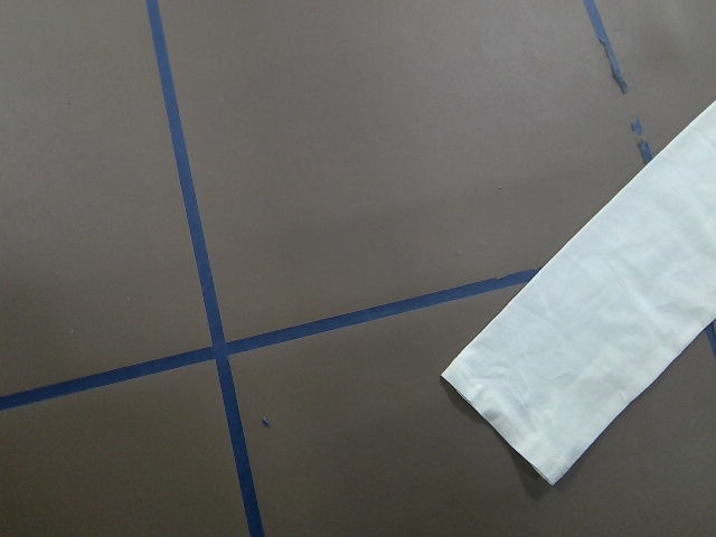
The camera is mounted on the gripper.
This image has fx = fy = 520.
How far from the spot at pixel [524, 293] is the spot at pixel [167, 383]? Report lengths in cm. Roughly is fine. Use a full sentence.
The distance from the spot at pixel [167, 383] to the spot at pixel [524, 293] is 29 cm.
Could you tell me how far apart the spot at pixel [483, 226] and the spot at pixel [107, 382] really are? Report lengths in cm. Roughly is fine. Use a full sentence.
The Euclidean distance from the spot at pixel [483, 226] to the spot at pixel [107, 382] measures 32 cm.
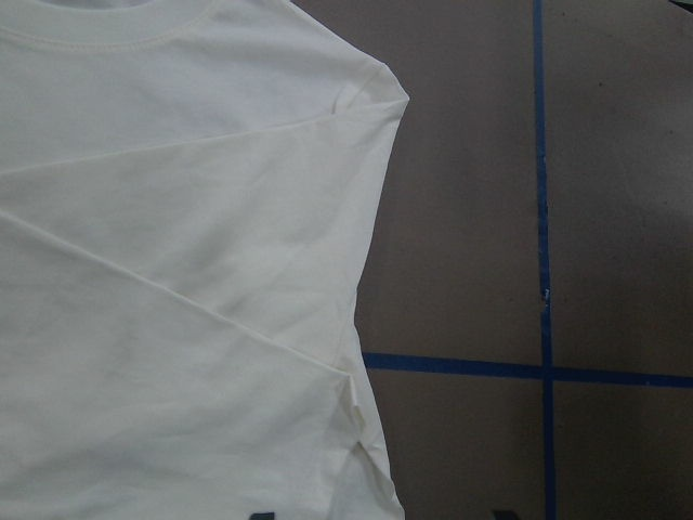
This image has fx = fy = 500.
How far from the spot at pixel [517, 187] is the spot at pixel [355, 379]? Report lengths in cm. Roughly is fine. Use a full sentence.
The distance from the spot at pixel [355, 379] to the spot at pixel [517, 187] is 21 cm.
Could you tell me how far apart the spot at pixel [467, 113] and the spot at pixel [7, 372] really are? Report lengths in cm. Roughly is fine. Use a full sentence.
The Euclidean distance from the spot at pixel [467, 113] to the spot at pixel [7, 372] measures 34 cm.
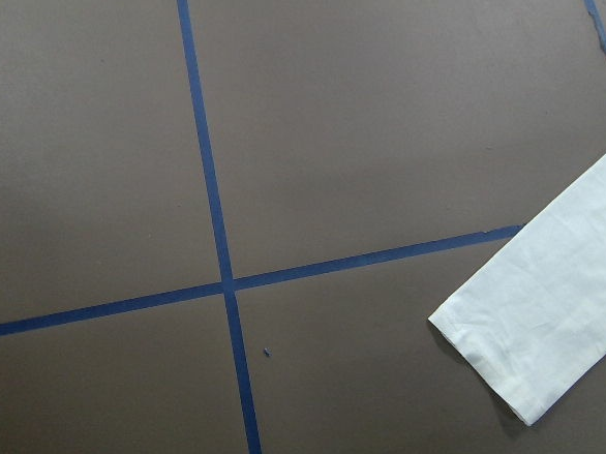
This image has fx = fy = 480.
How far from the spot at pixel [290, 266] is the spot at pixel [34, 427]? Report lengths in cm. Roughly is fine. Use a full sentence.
The distance from the spot at pixel [34, 427] to the spot at pixel [290, 266] is 24 cm.
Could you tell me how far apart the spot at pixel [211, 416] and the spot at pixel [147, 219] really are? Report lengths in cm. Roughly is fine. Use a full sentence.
The Euclidean distance from the spot at pixel [211, 416] to the spot at pixel [147, 219] measures 17 cm.
